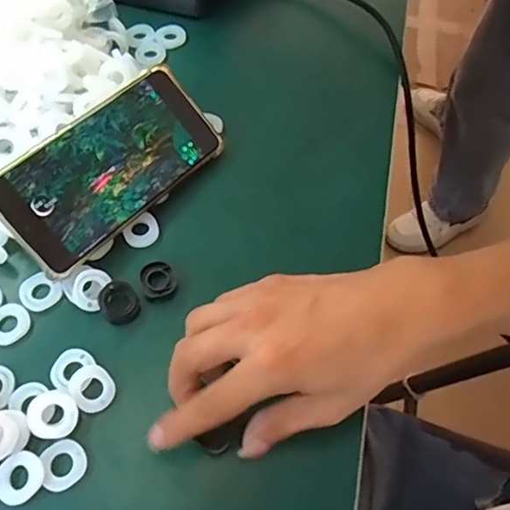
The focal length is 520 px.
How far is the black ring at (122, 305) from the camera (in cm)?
33.7
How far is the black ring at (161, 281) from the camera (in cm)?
34.8
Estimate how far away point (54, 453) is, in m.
0.290
